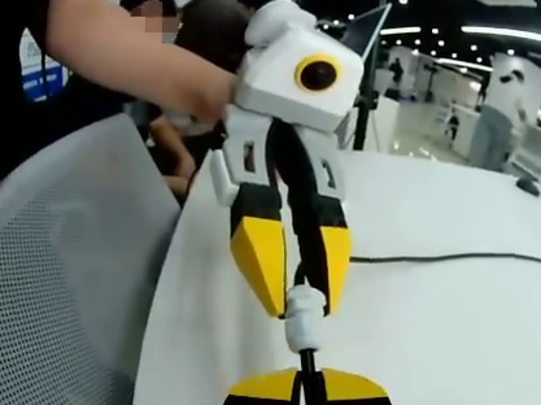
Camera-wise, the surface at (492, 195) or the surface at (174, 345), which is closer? The surface at (174, 345).
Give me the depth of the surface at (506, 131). 2366 millimeters.
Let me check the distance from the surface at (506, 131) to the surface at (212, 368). 3780 millimeters.
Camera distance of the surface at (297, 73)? 157 millimeters.
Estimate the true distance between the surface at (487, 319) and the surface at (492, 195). 458 millimeters.
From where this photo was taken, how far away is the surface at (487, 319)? 214 millimeters.
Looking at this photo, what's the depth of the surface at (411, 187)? 498 millimeters.
